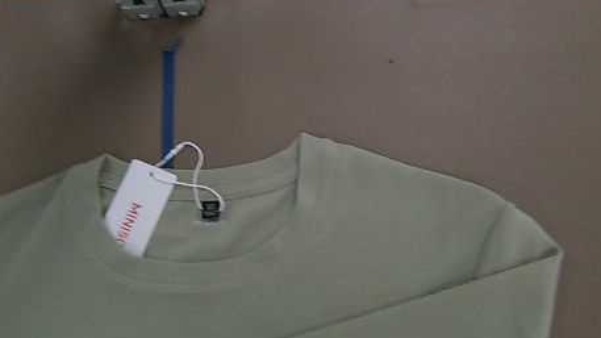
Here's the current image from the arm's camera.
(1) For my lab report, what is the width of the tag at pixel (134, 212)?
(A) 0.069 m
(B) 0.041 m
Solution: (B) 0.041 m
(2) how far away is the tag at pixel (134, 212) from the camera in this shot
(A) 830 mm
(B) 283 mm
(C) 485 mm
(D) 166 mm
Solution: (C) 485 mm
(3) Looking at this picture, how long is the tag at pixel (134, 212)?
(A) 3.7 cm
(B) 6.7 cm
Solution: (B) 6.7 cm
